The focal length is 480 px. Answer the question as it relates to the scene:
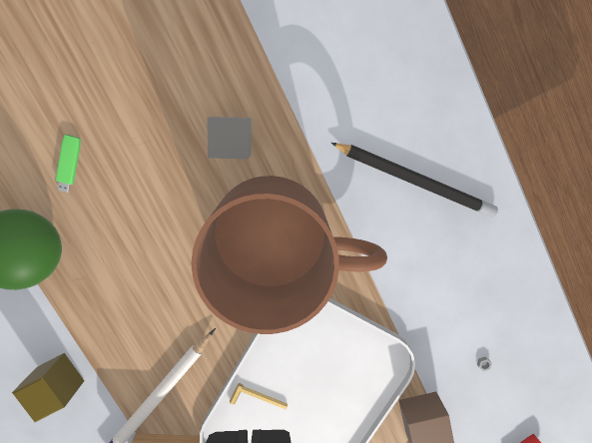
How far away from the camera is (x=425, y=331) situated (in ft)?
1.28

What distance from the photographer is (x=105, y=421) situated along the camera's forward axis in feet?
1.32

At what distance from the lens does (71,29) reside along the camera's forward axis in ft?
1.09

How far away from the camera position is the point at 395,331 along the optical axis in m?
0.39

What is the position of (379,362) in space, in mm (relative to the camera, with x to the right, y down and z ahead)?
(69, 116, 390)

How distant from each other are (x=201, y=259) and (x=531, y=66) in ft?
3.82

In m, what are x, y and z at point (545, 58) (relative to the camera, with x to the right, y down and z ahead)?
(0.620, -0.405, 1.176)

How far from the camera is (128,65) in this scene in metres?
0.34

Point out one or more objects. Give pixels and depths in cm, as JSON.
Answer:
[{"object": "ball", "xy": [19, 248], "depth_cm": 31.3}, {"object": "hex key", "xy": [255, 394], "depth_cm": 38.9}, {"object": "plug", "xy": [68, 162], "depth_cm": 34.7}, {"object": "block", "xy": [229, 138], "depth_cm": 32.4}, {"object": "pencil", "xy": [417, 179], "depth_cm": 35.2}, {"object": "tray", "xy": [317, 385], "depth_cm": 39.4}]

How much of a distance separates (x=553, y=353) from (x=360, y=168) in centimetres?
22.9

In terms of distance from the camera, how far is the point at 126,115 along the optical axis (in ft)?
1.13

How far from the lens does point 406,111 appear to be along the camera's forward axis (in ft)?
1.15

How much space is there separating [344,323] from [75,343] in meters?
0.22

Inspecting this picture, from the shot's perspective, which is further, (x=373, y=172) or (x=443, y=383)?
(x=443, y=383)

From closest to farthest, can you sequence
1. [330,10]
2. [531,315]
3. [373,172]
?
[330,10]
[373,172]
[531,315]

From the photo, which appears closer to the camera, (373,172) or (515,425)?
(373,172)

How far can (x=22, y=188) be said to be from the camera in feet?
1.17

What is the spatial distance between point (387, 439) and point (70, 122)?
36.1cm
